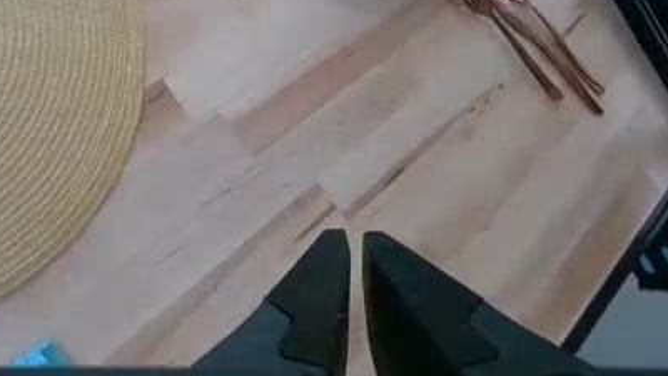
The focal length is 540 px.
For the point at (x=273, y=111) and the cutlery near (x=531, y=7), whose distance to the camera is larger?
the cutlery near (x=531, y=7)
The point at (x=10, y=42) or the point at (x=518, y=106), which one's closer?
the point at (x=10, y=42)
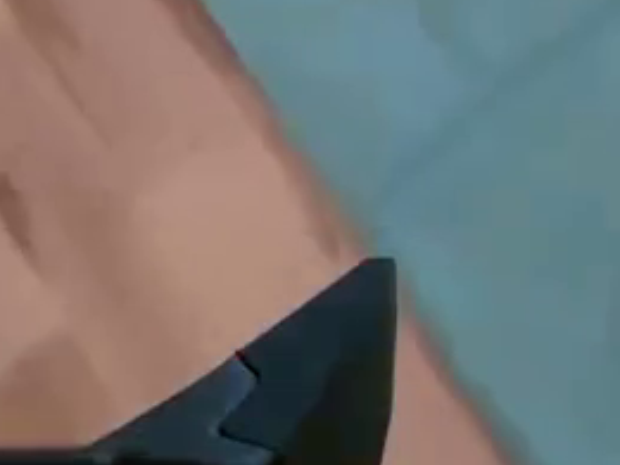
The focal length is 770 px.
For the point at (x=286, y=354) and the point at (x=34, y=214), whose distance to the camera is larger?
the point at (x=34, y=214)
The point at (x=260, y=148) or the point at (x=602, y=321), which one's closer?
the point at (x=602, y=321)
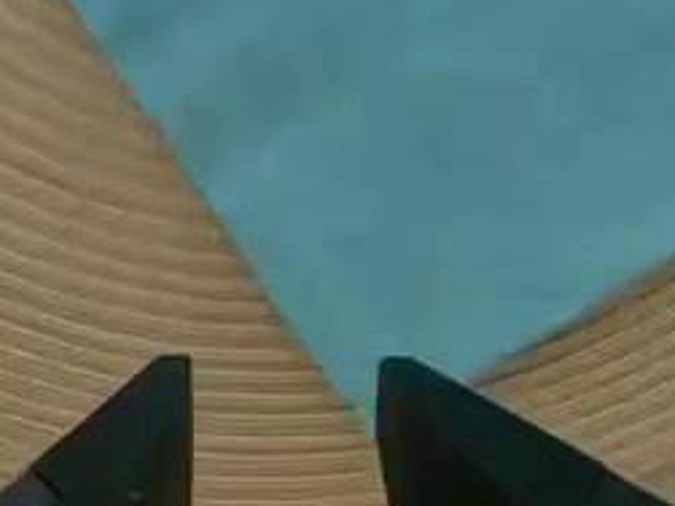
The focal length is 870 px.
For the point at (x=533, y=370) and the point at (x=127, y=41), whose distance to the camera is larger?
the point at (x=533, y=370)
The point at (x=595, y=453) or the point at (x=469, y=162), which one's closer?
the point at (x=469, y=162)
